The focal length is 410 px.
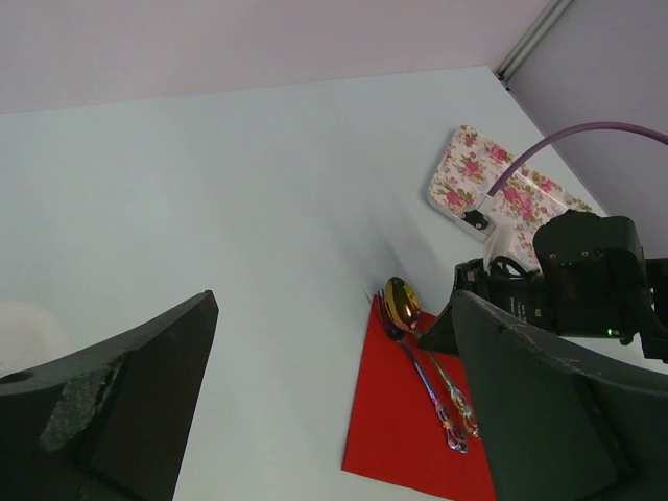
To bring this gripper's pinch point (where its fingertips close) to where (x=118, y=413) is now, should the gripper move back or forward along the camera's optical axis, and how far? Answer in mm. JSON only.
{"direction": "back", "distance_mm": 65}

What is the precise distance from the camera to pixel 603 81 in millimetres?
765

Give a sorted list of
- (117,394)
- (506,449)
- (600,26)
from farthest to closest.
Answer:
1. (600,26)
2. (506,449)
3. (117,394)

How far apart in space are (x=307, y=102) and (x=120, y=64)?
10.23 inches

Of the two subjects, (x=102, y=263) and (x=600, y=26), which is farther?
(x=600, y=26)

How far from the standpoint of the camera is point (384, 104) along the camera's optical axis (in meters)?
0.687

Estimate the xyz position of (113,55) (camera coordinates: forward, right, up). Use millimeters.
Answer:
(455, -253, 223)

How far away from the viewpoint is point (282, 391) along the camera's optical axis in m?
0.418

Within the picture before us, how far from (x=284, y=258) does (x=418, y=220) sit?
0.213m

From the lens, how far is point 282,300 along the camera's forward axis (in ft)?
1.520

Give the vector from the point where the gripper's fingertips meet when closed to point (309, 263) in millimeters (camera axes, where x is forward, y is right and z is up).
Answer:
(348, -32, 6)

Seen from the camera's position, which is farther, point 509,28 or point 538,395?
point 509,28

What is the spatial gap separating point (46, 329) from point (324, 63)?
1.711 ft

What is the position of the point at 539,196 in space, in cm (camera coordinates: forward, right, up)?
(70.9, 35.2, 9.9)

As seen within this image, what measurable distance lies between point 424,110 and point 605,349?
48.0cm

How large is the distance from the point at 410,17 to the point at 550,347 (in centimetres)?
66.7

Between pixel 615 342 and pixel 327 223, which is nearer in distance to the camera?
pixel 327 223

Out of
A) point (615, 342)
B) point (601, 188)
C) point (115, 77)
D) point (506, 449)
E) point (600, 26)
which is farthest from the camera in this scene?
point (601, 188)

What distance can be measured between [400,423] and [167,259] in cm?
30.9

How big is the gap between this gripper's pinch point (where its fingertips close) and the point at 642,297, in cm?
28.6

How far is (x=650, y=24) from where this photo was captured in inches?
27.03

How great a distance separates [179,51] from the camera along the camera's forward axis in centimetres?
49.1

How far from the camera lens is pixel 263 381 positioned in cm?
41.6

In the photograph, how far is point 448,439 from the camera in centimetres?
44.9

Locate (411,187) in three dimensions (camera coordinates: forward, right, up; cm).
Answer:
(61.8, 11.2, 10.0)

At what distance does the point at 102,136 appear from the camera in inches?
19.02

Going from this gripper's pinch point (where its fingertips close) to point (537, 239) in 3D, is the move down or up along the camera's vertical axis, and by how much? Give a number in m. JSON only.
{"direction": "up", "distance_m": 0.029}
